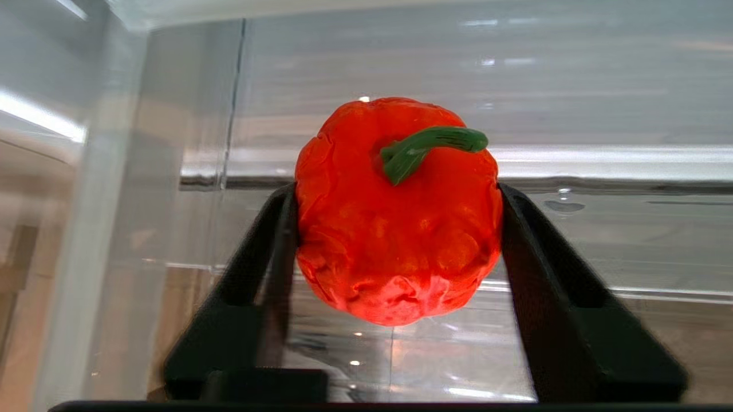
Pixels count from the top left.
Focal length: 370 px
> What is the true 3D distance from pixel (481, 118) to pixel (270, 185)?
The straight-line distance between pixel (481, 118) and pixel (270, 185) is 13.9 cm.
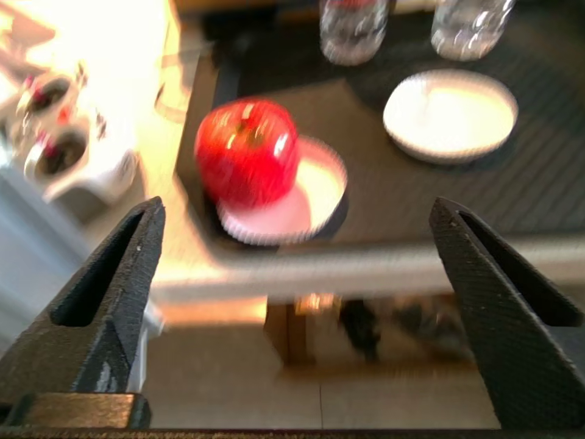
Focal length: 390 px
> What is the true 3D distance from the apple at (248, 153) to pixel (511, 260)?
The straight-line distance between the apple at (248, 153) and pixel (511, 260) is 21.6 cm.
